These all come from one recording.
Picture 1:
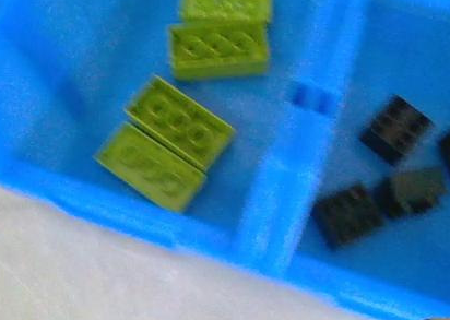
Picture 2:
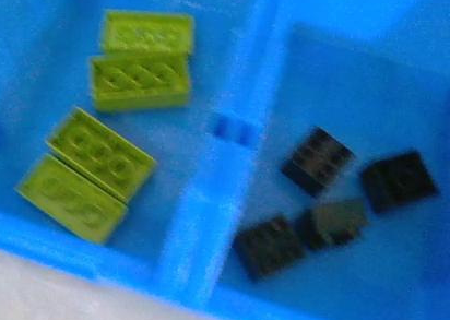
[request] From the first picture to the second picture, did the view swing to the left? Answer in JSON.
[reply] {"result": "no"}
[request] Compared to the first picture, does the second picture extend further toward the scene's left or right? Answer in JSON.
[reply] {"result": "right"}
